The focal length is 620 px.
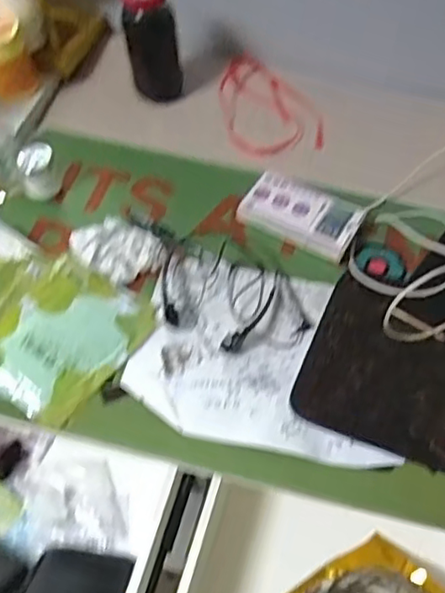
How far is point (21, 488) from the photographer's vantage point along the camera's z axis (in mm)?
689

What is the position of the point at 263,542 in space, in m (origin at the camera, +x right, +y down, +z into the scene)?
(0.045, 0.274, 0.659)

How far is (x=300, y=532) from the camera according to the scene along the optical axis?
2.166ft

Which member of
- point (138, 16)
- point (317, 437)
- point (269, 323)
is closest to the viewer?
point (317, 437)

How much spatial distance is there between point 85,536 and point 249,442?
21.7 centimetres

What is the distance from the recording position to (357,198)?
777 mm

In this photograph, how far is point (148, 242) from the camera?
738mm

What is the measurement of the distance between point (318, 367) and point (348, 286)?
11.6 cm

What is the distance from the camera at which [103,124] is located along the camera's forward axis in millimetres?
939

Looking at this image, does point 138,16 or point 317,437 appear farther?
point 138,16

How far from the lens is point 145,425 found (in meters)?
0.611

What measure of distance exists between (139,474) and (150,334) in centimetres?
16.3

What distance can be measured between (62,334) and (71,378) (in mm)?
49

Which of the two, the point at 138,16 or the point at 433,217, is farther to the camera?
the point at 138,16

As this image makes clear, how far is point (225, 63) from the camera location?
0.961m

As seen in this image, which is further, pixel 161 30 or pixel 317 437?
pixel 161 30

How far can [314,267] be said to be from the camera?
0.733m

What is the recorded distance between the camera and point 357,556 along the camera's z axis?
0.627 metres

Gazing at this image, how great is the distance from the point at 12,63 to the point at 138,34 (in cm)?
16.5

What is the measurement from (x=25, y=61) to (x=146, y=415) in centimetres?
52.6

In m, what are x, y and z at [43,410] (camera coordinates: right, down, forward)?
(-0.176, 0.115, 0.618)

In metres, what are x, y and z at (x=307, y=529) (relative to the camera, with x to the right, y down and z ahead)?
(0.095, 0.261, 0.660)

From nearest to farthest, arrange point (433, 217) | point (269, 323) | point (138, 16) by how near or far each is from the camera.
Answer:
point (269, 323) → point (433, 217) → point (138, 16)
